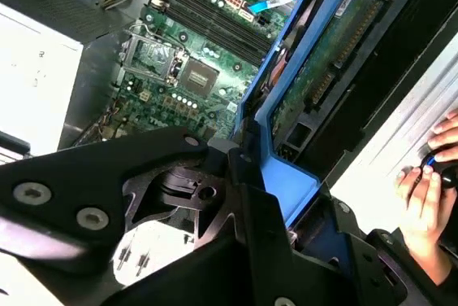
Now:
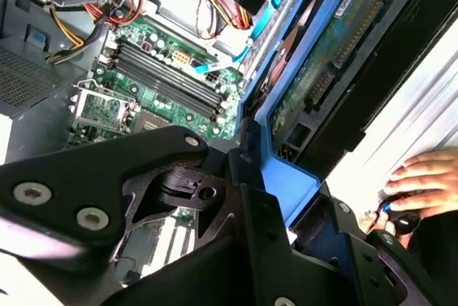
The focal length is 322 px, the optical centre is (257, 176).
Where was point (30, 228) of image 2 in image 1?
on the gripper
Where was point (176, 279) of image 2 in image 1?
on the gripper
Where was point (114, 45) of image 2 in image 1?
out of view
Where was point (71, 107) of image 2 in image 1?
[122, 54]
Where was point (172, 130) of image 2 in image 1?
on the gripper
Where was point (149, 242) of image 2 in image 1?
hidden
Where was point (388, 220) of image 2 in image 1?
[433, 172]
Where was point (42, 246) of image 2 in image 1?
on the gripper
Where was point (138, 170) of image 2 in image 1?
on the gripper
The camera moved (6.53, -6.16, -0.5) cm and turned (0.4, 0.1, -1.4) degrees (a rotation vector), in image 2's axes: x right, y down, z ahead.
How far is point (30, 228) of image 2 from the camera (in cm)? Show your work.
In image 1: it moves with the camera, so can't triangulate
Estimated depth ≈ 5.9 cm
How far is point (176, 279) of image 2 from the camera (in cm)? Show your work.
In image 1: it moves with the camera, so can't triangulate
Estimated depth ≈ 6.8 cm
